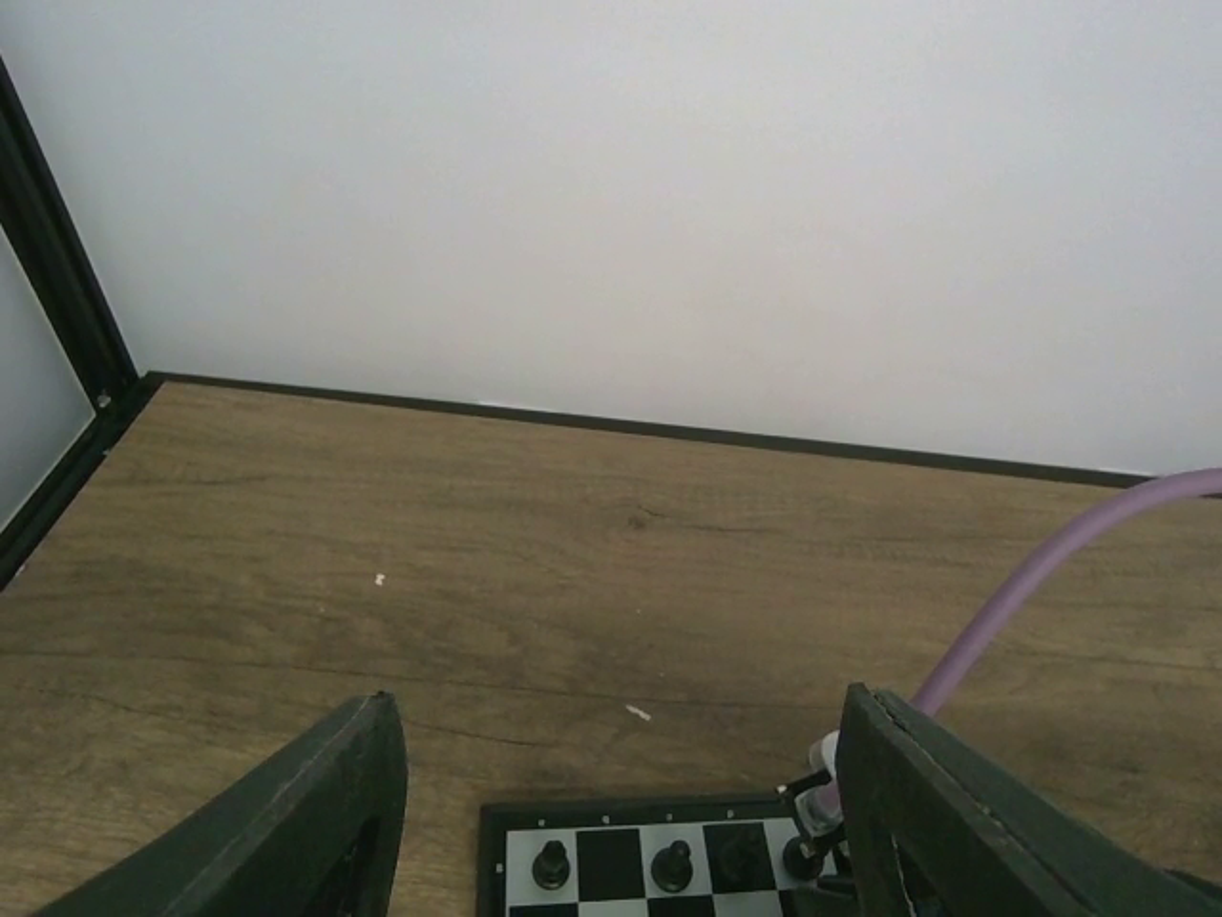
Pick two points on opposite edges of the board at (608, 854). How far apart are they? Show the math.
Physical span ≈ 14.6 cm
Edge pixels: (480, 854), (781, 854)
Apparent span = 781 − 480 = 301 px
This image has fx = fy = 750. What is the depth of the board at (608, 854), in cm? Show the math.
Depth = focal length × physical span / apparent span = 750 × 14.6 / 301 = 36.4 cm
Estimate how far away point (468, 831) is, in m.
0.37
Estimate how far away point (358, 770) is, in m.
0.08
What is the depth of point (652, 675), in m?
0.45
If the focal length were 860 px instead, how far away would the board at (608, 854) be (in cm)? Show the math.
Depth = focal length × physical span / apparent span = 860 × 14.6 / 301 = 41.7 cm
